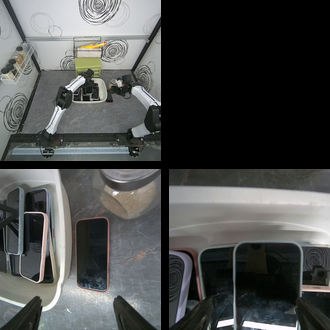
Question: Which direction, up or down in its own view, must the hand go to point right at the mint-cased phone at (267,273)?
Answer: up

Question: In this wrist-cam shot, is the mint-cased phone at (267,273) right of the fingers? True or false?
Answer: True.

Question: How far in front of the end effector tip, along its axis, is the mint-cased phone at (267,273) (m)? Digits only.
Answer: 0.013

